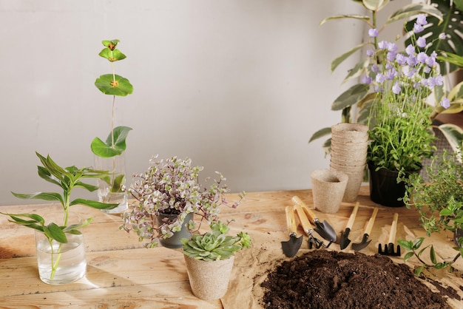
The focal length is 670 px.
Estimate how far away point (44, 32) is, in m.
1.922
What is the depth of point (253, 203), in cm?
146.6
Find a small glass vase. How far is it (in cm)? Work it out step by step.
Position in the image: (61, 254)
Edges: (60, 213), (61, 284)
Apparent size = √((61 - 60)² + (284 - 213)²) = 71 px
True size ≈ 12.1 cm
Distance from the camera = focal length × true size / apparent size = 670 × 12.1 / 71 = 114.2 cm
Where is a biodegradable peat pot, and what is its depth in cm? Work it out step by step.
Position in the image: (208, 276)
Edges: (188, 274), (229, 279)
Apparent size = √((229 - 188)² + (279 - 274)²) = 41 px
True size ≈ 6.8 cm
Distance from the camera = focal length × true size / apparent size = 670 × 6.8 / 41 = 111.1 cm
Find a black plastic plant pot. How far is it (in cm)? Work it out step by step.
Position in the image: (386, 187)
Edges: (368, 164), (400, 206)
Apparent size = √((400 - 368)² + (206 - 164)²) = 53 px
True size ≈ 11.6 cm
Distance from the camera = focal length × true size / apparent size = 670 × 11.6 / 53 = 146.6 cm
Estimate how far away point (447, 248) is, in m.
1.287
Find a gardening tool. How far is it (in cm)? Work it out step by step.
Position in the image: (293, 236)
Edges: (291, 206), (291, 256)
Apparent size = 256 - 206 = 50 px
True size ≈ 9.4 cm
Distance from the camera = focal length × true size / apparent size = 670 × 9.4 / 50 = 126.0 cm
